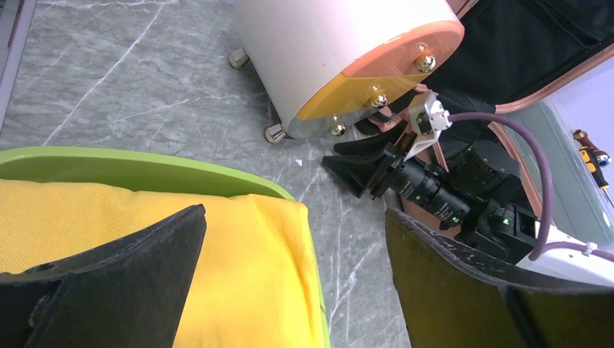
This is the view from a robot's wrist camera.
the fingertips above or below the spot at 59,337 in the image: above
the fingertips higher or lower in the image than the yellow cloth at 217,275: higher
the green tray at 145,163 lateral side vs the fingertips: left
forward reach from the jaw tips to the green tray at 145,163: 8.3 centimeters
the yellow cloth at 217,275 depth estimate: 25.2 centimeters
